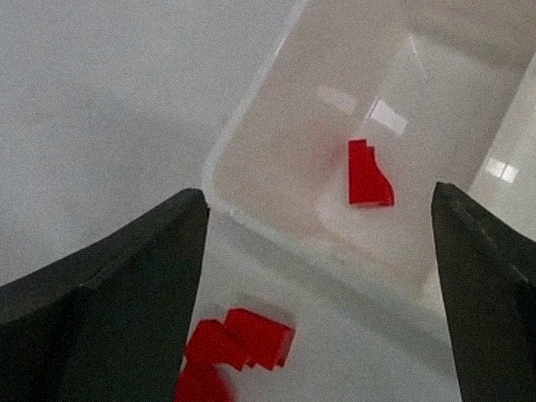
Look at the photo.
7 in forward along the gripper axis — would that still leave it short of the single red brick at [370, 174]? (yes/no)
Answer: no
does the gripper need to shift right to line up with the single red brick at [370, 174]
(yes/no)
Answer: yes
